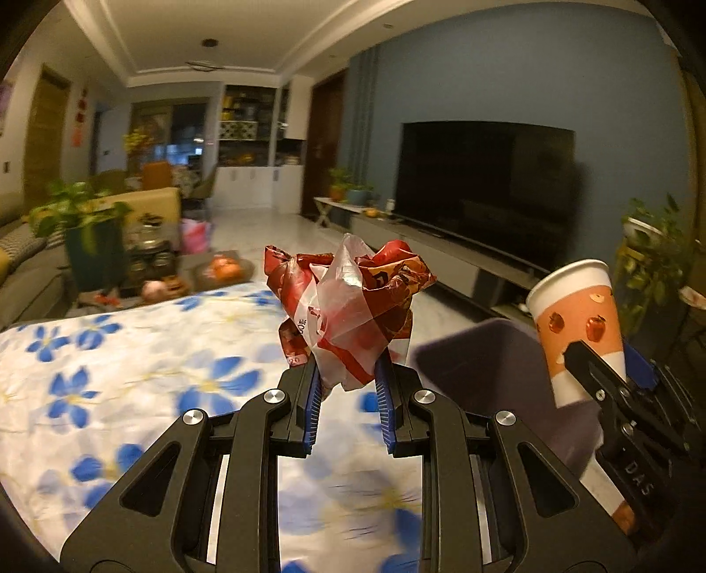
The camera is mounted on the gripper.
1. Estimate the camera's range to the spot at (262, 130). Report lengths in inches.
around 164.8 inches
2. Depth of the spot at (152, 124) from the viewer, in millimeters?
around 3142 millimeters
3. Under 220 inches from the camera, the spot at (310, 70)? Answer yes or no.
yes
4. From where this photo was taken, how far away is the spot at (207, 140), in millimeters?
around 3804 millimeters
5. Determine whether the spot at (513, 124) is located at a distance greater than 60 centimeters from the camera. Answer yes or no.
yes
